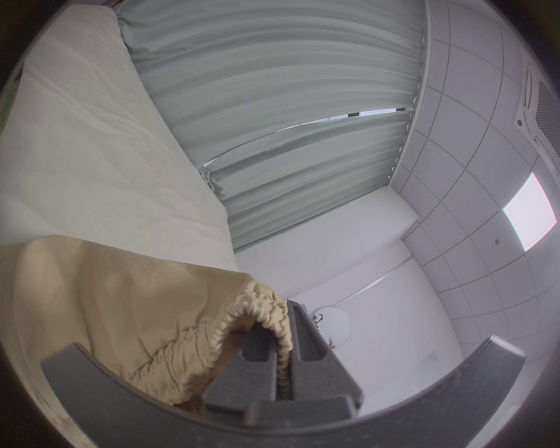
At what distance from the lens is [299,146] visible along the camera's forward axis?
1232 mm

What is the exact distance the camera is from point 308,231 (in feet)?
7.05

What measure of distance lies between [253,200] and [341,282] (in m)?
1.88

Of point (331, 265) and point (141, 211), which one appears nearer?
point (141, 211)

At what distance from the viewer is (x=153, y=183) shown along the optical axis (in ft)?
1.64

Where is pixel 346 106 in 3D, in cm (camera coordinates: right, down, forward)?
(59.8, -105.2, 107.6)

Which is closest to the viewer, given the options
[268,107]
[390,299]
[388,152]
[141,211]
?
[141,211]

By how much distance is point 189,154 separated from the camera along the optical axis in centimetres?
99.3

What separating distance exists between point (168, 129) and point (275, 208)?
130.9 centimetres

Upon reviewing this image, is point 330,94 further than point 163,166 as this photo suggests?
Yes

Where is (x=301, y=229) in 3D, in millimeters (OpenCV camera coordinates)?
(306, 71, 2171)

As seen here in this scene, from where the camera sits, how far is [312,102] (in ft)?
3.21

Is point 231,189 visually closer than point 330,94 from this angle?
No

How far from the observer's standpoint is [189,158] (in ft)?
3.34

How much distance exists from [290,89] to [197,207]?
1041mm

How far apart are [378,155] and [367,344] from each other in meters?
2.80

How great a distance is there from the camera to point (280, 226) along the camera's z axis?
2062mm

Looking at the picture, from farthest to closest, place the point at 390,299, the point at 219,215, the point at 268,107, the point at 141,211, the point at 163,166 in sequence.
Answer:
the point at 390,299 > the point at 219,215 > the point at 268,107 > the point at 163,166 > the point at 141,211

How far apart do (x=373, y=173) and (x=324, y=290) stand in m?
1.92

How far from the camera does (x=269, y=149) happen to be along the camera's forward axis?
3.905 ft

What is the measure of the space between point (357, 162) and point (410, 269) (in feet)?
7.27

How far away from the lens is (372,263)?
2333 mm

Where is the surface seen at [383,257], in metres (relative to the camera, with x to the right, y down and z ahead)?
(1.857, 0.589, 2.351)
